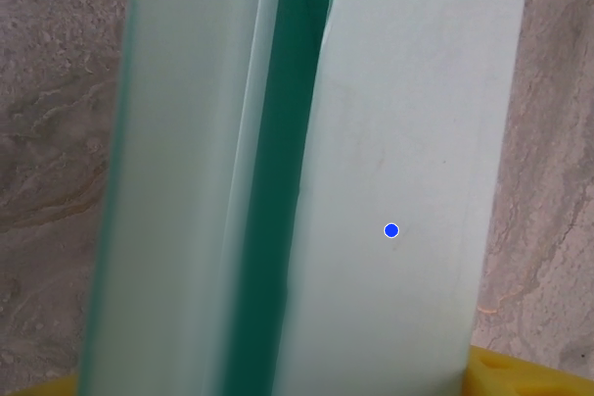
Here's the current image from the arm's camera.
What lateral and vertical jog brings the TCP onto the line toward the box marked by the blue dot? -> 1.2 centimeters right, 4.0 centimeters up
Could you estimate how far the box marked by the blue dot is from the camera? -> Approximately 6.9 centimeters
